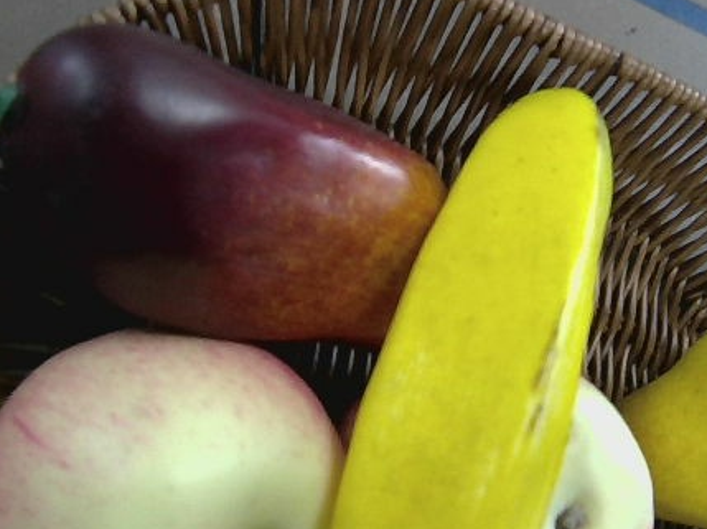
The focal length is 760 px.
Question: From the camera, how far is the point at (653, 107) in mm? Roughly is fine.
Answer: Approximately 235 mm

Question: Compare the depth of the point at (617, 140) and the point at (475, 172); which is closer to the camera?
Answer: The point at (475, 172)

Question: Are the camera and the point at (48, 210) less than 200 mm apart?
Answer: Yes

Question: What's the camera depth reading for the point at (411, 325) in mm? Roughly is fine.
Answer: Approximately 143 mm

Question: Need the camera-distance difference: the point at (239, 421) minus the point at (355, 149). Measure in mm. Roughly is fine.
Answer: Approximately -24 mm

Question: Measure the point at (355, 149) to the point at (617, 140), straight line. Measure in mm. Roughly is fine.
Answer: Approximately 113 mm

